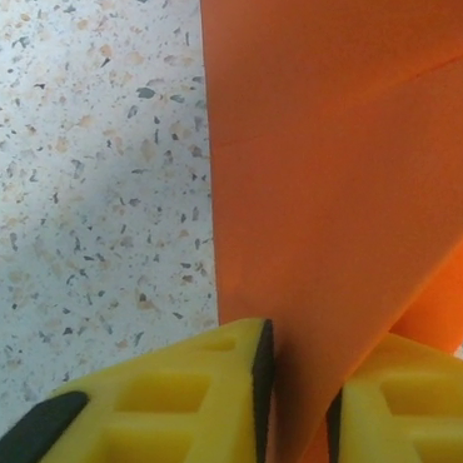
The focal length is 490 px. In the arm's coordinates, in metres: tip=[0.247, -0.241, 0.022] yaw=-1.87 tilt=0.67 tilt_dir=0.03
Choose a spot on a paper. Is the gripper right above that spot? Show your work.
Paper: pixel (367, 114)
Spot straight below the gripper: (298, 342)
Gap right in the image ≈ 0.016 m
Gap up in the image ≈ 0.040 m
Image right, in the arm's axes = (cos(yaw), sin(yaw)) = (cos(-1.87), sin(-1.87)) = (-0.295, -0.956)
Image up, in the arm's axes = (-sin(yaw), cos(yaw)) = (0.956, -0.295)
Move = gap right · image right + gap up · image up = 0.016 · (-0.295, -0.956) + 0.040 · (0.956, -0.295) = (0.034, -0.027) m
Goal = tip + move = (0.247, -0.241) + (0.034, -0.027) = (0.281, -0.268) m
Length of the move = √(0.034² + (-0.027)²) = 0.043 m
Lined up (within 0.02 m)? 0.043 ≥ 0.02, so no
